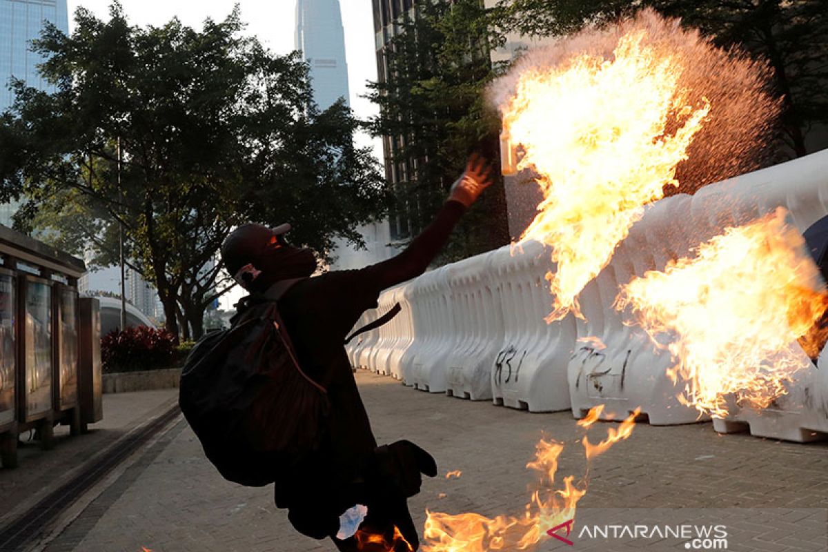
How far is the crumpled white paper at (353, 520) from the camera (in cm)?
282.0
